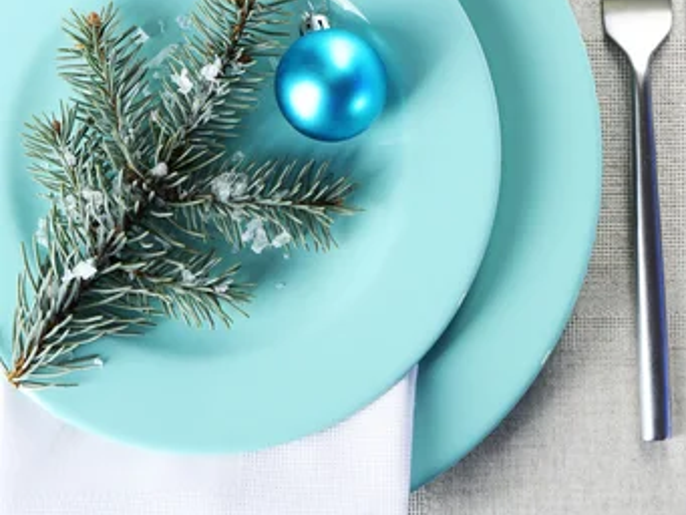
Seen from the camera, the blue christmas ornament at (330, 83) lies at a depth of 22 inches.
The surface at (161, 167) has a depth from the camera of 22 inches.
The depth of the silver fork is 25 inches.
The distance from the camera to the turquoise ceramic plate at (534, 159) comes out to 24 inches.
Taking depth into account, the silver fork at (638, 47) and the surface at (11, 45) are 9 inches apart.
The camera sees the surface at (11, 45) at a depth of 23 inches.
